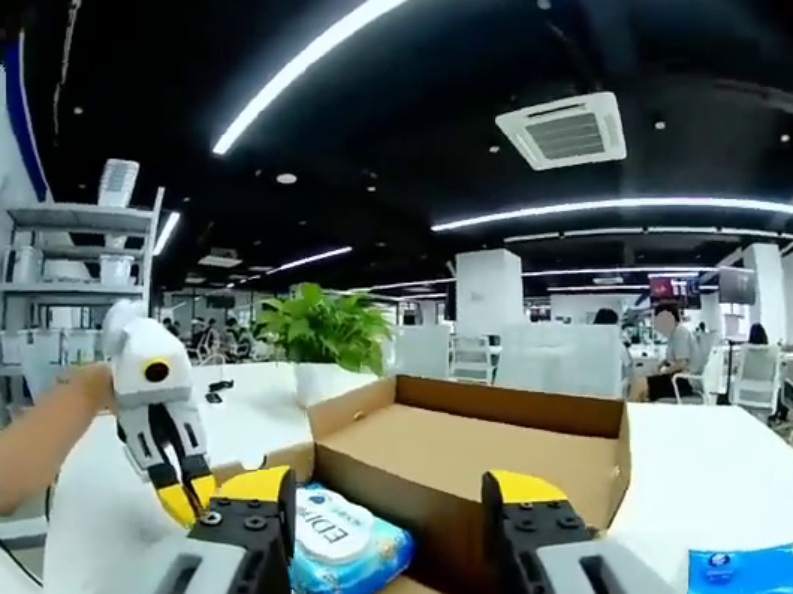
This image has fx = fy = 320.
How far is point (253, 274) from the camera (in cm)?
525.6
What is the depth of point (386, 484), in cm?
25.5
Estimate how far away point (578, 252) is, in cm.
456.5
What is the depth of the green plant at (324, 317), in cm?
82.7
